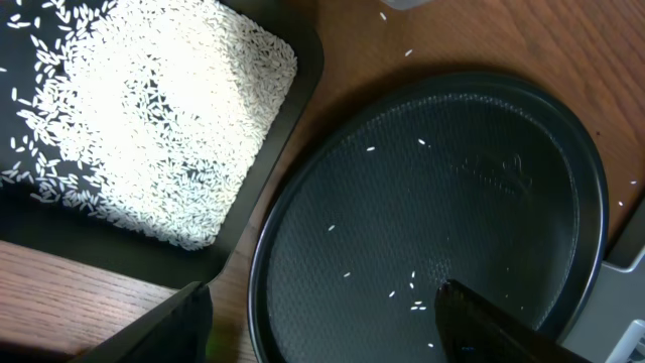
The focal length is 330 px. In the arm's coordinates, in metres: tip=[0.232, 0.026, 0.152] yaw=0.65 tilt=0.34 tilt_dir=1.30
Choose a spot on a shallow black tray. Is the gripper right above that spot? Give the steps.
Shallow black tray: at (54, 230)
Spot straight below the gripper: (267, 177)
Offset right in the image ≈ -0.134 m
Offset up in the image ≈ -0.025 m
Image right, in the arm's axes = (cos(yaw), sin(yaw)) = (cos(0.65), sin(0.65)) = (0.796, 0.605)
Image up, in the arm's axes = (-sin(yaw), cos(yaw)) = (-0.605, 0.796)
Move = offset right × image right + offset up × image up = -0.134 × (0.796, 0.605) + (-0.025) × (-0.605, 0.796) = (-0.092, -0.101) m
Goal = tip + move = (0.232, 0.026) + (-0.092, -0.101) = (0.140, -0.075) m
Distance to move = √((-0.092)² + (-0.101)²) = 0.137 m
Lined up (within 0.02 m)? 0.137 ≥ 0.02, so no
